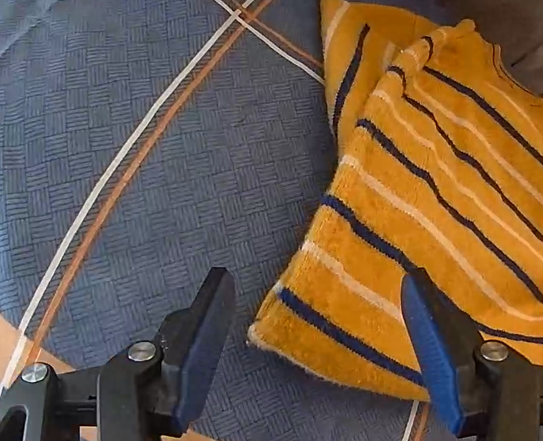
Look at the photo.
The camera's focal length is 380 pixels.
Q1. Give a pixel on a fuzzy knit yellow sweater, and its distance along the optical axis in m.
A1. (470, 205), 0.191 metres

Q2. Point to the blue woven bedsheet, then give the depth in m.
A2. (84, 105), 0.159 metres

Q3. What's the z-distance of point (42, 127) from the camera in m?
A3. 0.149

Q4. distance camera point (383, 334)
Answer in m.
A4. 0.153

